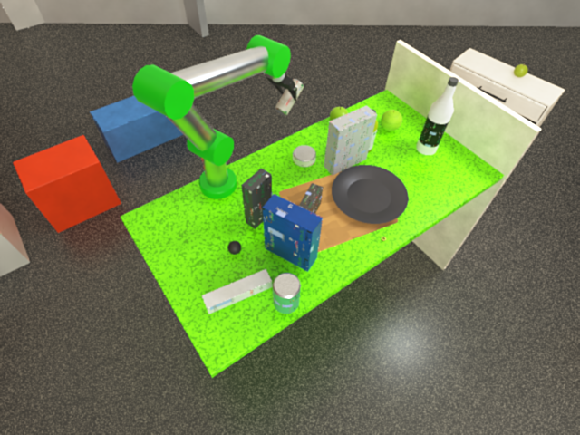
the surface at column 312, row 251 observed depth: 1.11 m
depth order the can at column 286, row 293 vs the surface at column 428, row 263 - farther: The surface at column 428, row 263
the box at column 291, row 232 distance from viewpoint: 1.07 m
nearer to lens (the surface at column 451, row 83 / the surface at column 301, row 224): The surface at column 301, row 224
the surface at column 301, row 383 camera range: 1.66 m
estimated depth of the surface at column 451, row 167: 1.45 m
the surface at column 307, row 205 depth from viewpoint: 1.22 m
